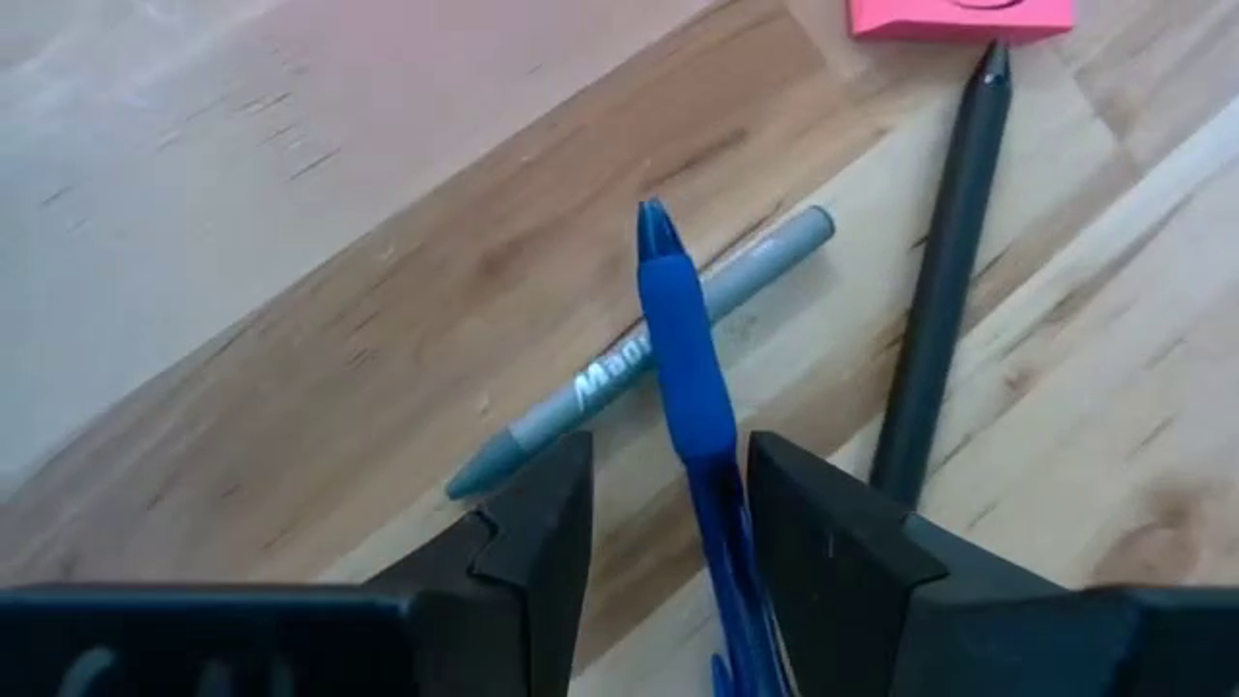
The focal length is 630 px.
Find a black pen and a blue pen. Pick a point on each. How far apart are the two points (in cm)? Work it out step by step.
Black pen: at (936, 316), depth ≈ 12.7 cm
Blue pen: at (694, 397), depth ≈ 11.0 cm
Offset in the image plane ≈ 5.3 cm
Depth offset = 12.7 - 11.0 = 1.7 cm
Straight-line distance = √(offset in the image plane² + depth offset²) = √(5.3² + 1.7²) = 5.6 cm
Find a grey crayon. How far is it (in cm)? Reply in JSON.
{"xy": [759, 264], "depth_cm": 12.5}
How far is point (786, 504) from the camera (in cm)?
8.7
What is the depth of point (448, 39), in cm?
12.0
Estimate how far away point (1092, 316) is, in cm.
13.9
